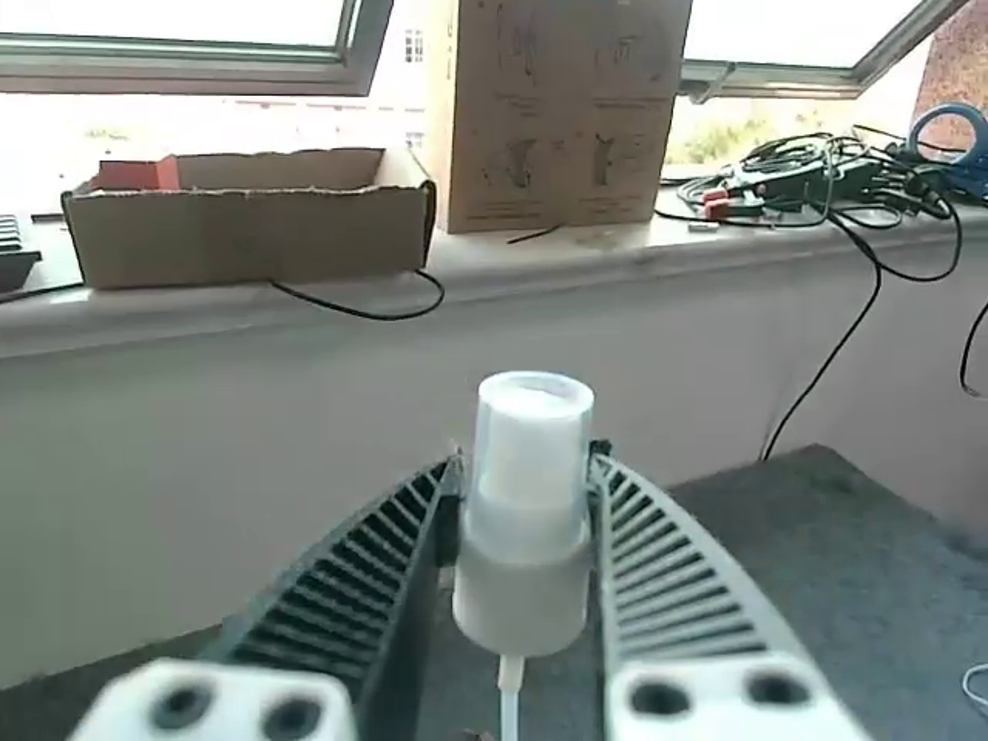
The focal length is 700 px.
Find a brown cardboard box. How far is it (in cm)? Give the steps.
Location: (303, 216)
Edge pixels: (69, 227), (435, 210)
Size in pixels = √((435 − 69)² + (227 − 210)²) = 366 px
Physical size ≈ 18.1 cm
Distance = focal length × physical size ÷ size in pixels = 700 × 18.1 ÷ 366 = 34.6 cm
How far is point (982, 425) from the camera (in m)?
0.932
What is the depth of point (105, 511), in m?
0.439
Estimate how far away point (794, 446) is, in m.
0.758
